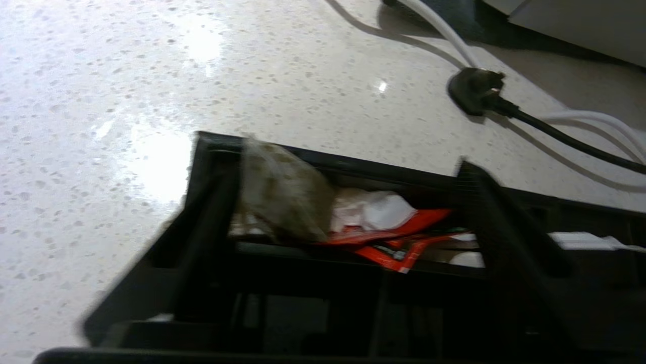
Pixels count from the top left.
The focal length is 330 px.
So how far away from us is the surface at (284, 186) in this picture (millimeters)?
approx. 108 mm

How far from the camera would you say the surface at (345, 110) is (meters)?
approx. 0.241 m

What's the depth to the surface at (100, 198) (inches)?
approx. 7.4 in

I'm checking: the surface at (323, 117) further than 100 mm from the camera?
yep

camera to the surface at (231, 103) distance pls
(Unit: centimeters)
approx. 22.0 cm

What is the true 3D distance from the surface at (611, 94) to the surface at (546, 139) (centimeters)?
approx. 10.0 cm

